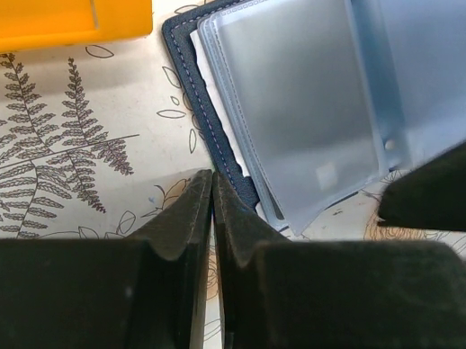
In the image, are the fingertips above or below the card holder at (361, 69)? In the image, the fingertips are below the card holder at (361, 69).
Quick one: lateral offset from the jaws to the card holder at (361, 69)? The left-right offset of the card holder at (361, 69) with respect to the end effector is 6.3cm to the right.
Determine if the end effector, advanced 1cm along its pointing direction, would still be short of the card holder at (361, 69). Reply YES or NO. YES
